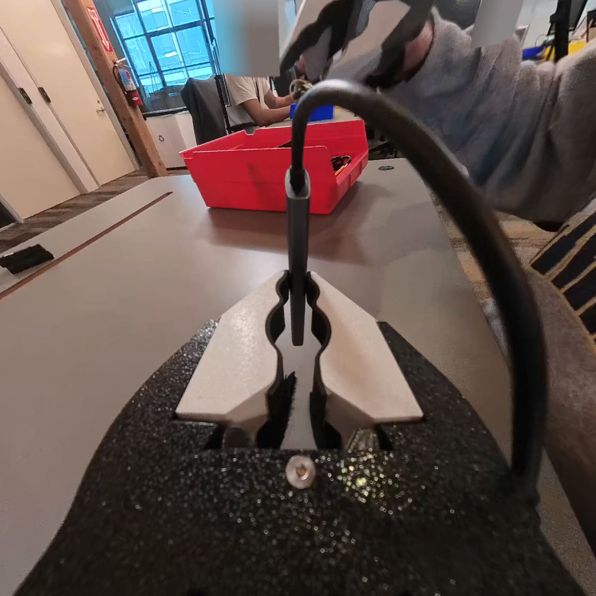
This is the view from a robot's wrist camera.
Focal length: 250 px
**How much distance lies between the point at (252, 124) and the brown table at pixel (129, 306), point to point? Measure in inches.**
around 81.9 inches

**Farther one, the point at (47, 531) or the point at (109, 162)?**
the point at (109, 162)

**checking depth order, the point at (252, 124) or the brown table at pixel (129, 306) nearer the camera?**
the brown table at pixel (129, 306)

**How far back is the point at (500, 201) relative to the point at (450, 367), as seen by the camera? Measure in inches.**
around 6.5 inches

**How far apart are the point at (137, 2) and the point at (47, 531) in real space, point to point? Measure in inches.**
around 265.2 inches

